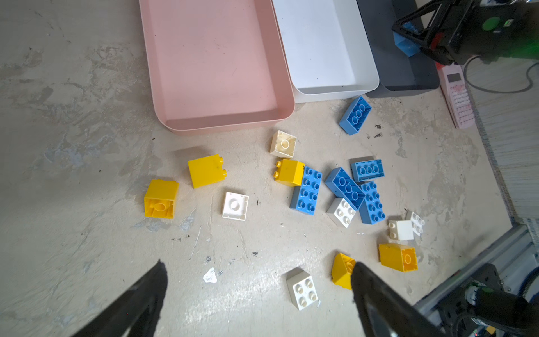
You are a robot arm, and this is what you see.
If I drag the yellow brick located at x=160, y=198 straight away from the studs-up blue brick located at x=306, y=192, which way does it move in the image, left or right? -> Left.
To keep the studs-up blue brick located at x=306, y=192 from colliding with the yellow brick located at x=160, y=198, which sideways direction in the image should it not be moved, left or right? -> Left.
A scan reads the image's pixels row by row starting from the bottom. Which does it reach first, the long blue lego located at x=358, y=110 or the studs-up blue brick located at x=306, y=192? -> The studs-up blue brick.
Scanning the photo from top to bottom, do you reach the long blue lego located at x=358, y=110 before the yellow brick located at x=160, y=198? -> Yes.
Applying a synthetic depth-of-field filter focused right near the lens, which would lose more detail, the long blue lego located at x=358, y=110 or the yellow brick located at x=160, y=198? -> The long blue lego.
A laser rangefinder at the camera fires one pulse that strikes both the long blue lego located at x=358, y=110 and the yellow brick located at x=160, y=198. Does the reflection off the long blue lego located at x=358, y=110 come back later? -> Yes.
